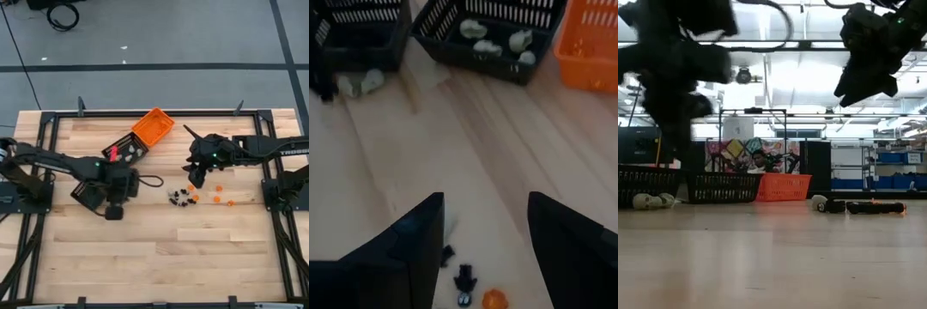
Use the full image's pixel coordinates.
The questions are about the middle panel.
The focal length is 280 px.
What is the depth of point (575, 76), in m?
0.285
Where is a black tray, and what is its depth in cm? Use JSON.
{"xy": [490, 35], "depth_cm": 35.7}
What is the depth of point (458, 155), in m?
0.303
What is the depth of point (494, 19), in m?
0.364
